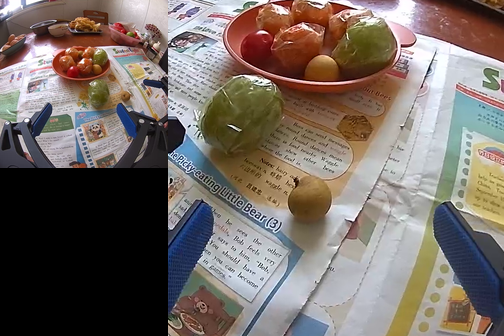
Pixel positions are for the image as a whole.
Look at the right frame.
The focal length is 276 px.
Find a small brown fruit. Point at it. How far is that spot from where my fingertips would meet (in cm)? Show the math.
Where the fingertips would meet: pixel (325, 204), depth: about 12.9 cm
Small brown fruit: pixel (309, 198), depth: about 13.4 cm
Ahead = object depth - fingertip depth = 13.4 - 12.9 = 0.5 cm
Right of the fingertips: about -0.8 cm
Down from the fingertips: about -0.2 cm
Distance = sqrt(ahead^2 + right^2 + down^2) = sqrt(0.5^2 + (-0.8)^2 + (-0.2)^2) = 1.0 cm
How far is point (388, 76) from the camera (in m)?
0.23
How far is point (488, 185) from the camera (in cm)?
15.9
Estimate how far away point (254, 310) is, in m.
0.11
